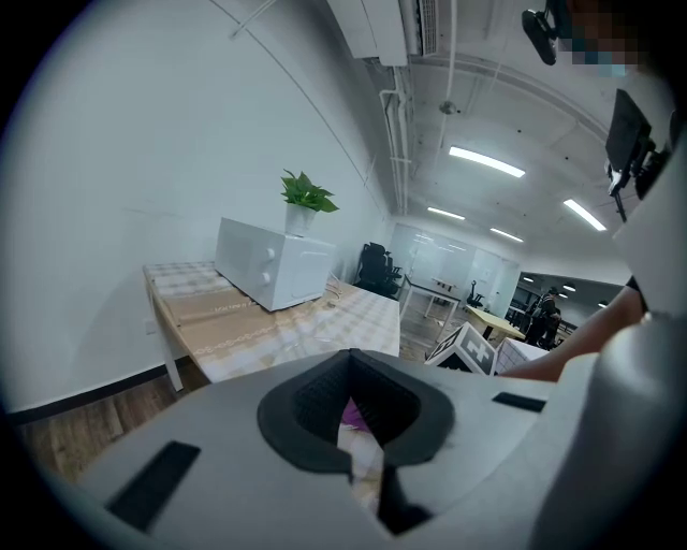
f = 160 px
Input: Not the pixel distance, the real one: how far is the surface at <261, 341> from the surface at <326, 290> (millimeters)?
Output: 551 mm
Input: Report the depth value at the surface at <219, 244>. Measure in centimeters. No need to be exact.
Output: 62 cm
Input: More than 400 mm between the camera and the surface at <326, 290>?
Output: yes
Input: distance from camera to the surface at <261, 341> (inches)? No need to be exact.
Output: 14 in
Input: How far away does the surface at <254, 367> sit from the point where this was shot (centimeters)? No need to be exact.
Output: 28 cm
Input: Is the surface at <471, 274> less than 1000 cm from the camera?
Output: yes
